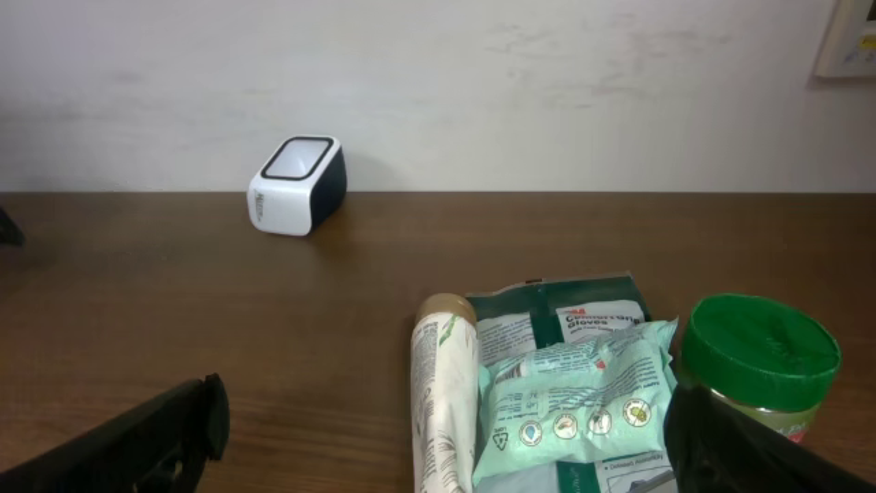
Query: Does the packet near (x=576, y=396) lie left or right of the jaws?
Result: right
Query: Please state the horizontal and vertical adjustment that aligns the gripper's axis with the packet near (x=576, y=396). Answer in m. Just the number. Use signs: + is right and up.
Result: [0.08, -0.10]
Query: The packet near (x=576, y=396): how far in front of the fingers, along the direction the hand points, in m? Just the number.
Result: 0.11
